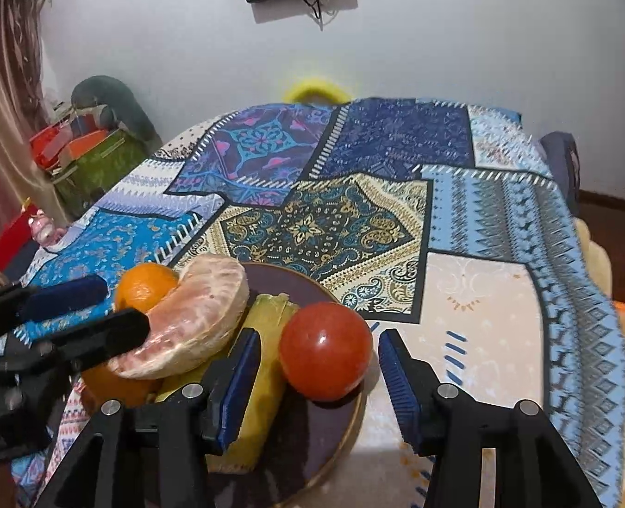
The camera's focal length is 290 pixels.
Depth order question: does point (353, 131) come after point (312, 48) going away from the camera? no
How far is point (287, 51) away from point (496, 132)? Report lengths in m. Digits only. 0.992
does point (287, 51) sit closer to the lens than point (414, 279) does no
Which one is more distant from the lens: point (496, 132) or point (342, 455)? point (496, 132)
Compute the depth of point (510, 149) in camera coordinates. Report lengths in m. Digits only. 0.285
What is the true 3D distance from point (312, 48) to point (414, 279)? Report lengths in m. Digits only. 1.116
